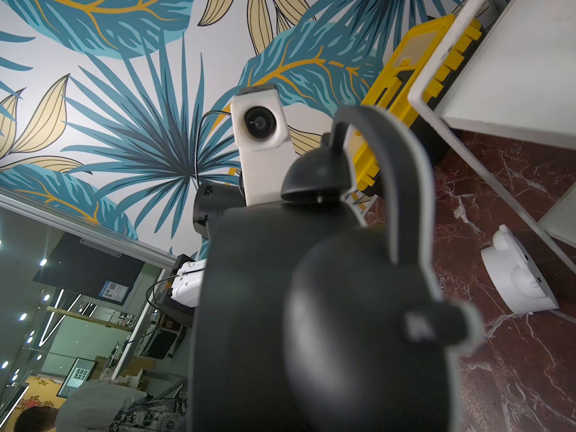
- What's the camera's distance to pixel x=473, y=197?
[A] 0.448 m [B] 0.306 m [C] 0.209 m [D] 0.142 m
- [A]
- Is pixel x=442, y=176 in excess of 0.2 m from the lens?
[A] Yes [B] No
- [A]
- Which object, pixel x=167, y=227 or pixel x=516, y=314, has more distance to the camera?
[A] pixel x=167, y=227 [B] pixel x=516, y=314
- [A]
- Estimate the camera's range to pixel x=500, y=351.
[A] 0.332 m [B] 0.212 m [C] 0.814 m [D] 0.520 m
- [A]
- Give the depth of pixel x=47, y=73 relative to the camera.
[A] 0.310 m [B] 0.191 m [C] 0.501 m
- [C]
- what is distance of pixel x=37, y=66 to the camera
[A] 0.494 m [B] 1.051 m [C] 0.109 m [D] 0.232 m
- [A]
